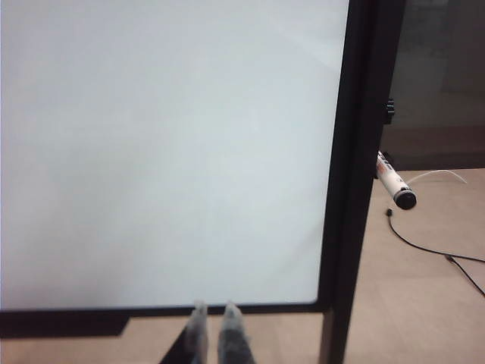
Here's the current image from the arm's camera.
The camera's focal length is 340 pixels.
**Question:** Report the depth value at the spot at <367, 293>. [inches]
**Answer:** 52.3

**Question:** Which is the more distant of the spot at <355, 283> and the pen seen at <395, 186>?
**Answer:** spot at <355, 283>

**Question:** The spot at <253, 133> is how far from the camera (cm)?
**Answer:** 30.1

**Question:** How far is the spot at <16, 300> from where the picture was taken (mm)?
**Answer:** 388

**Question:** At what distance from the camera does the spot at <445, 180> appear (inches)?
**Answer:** 84.2

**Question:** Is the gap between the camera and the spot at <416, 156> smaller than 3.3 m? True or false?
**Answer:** True

